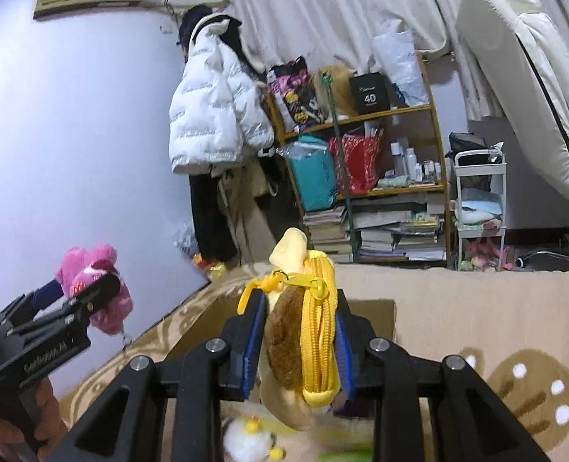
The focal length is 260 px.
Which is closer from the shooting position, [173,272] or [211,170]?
[211,170]

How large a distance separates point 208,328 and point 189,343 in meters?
0.04

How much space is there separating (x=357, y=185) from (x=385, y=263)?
1.312 feet

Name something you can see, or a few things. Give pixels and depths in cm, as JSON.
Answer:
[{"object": "shelf", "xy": [360, 122], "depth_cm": 95.7}, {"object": "white jacket", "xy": [211, 117], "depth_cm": 89.1}]

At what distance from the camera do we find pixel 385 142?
3.471 feet

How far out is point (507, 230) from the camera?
3.186 ft

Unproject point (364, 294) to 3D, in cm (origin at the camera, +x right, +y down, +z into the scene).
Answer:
(14.9, 12.0, 45.4)

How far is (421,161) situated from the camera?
1.08 metres

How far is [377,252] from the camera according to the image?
3.749ft

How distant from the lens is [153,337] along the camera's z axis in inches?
19.53

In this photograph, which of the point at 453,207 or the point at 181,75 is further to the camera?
the point at 181,75

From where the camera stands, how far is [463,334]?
0.929ft

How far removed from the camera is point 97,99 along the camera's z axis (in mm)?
917

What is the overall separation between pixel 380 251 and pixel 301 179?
0.50 meters

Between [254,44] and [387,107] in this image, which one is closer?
[387,107]

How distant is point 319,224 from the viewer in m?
1.20

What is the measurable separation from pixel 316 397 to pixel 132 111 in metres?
1.49

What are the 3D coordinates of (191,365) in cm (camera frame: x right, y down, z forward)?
(-2.9, 4.0, 6.6)
